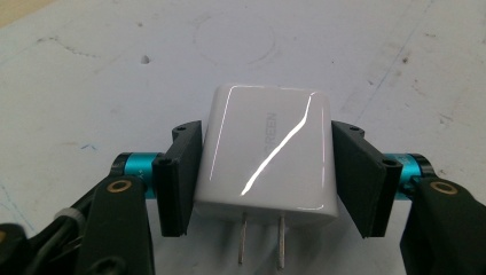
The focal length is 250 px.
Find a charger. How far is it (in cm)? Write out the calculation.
Location: (267, 178)
Edge pixels: (199, 170), (335, 182)
Span in the image = √((335 − 199)² + (182 − 170)²) = 137 px
Real span ≈ 4.3 cm
Depth = focal length × real span ÷ span in the image = 250 × 4.3 ÷ 137 = 7.8 cm
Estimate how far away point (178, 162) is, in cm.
6.8
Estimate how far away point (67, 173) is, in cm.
10.9
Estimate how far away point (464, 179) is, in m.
0.110
